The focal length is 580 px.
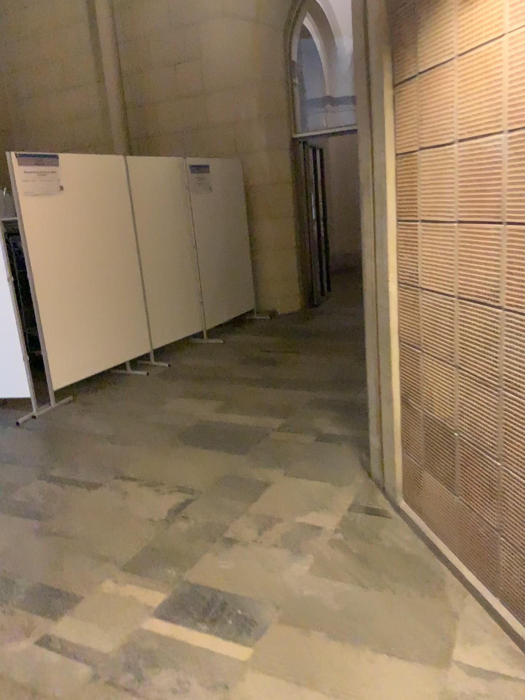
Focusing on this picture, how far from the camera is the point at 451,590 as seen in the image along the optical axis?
2.13 m

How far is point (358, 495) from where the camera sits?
2.88 m

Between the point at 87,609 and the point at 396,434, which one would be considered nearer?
the point at 87,609

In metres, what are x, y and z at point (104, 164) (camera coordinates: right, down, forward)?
(-1.35, -1.53, 4.98)

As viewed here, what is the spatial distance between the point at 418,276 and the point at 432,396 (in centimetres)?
47

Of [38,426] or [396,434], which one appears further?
[38,426]

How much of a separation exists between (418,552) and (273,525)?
0.66 meters

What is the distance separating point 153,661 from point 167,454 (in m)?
1.69

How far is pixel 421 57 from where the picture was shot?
201cm

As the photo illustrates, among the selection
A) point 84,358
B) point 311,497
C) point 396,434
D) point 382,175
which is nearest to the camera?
point 382,175

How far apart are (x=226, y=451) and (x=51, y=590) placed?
1382mm

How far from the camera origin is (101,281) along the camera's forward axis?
4992 mm

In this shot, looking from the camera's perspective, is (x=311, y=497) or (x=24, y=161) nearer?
(x=311, y=497)

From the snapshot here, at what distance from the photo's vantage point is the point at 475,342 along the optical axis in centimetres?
192

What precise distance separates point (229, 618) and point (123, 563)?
2.02 ft

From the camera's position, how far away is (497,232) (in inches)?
67.2

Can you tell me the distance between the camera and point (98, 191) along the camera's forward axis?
495 cm

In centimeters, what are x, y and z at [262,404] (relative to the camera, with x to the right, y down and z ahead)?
(1, 46, 425)

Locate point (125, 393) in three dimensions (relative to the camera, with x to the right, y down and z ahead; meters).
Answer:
(-1.11, 0.42, 4.77)

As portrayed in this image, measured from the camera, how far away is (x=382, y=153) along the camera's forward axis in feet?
7.91

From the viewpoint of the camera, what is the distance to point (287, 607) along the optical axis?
2.13 m

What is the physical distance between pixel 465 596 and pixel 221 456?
1682mm

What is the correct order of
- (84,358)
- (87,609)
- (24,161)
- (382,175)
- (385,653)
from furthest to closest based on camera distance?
(84,358), (24,161), (382,175), (87,609), (385,653)
